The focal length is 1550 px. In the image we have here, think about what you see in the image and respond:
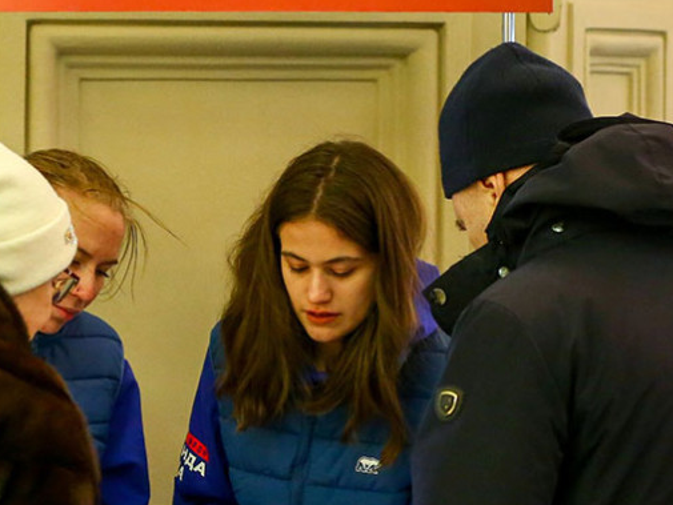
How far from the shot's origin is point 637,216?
64.5 inches

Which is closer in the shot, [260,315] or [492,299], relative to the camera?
[492,299]

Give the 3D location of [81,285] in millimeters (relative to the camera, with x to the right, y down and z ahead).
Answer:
(-375, 49, 2270)

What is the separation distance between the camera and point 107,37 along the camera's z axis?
9.42 feet

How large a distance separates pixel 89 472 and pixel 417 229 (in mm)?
806

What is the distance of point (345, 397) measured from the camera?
221cm

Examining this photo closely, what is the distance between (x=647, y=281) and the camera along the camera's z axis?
164cm

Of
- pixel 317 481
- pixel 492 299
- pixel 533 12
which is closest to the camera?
pixel 492 299

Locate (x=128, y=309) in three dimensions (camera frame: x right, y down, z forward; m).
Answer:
(-0.39, 0.11, 2.93)

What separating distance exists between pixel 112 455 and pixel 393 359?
17.8 inches

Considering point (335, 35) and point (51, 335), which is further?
point (335, 35)

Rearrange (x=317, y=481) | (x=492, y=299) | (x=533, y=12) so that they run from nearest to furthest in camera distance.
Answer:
(x=492, y=299) < (x=317, y=481) < (x=533, y=12)

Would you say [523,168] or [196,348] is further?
[196,348]

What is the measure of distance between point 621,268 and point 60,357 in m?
0.98

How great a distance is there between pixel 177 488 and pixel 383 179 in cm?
56

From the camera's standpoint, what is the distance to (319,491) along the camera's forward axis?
2.20 meters

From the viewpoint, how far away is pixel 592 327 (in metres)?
1.59

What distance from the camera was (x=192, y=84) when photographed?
2.94 m

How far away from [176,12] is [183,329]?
2.26ft

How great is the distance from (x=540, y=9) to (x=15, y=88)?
974 mm

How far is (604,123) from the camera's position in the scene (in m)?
1.82

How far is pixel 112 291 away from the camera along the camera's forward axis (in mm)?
2877

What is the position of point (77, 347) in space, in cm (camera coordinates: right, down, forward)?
(-39, 14, 231)
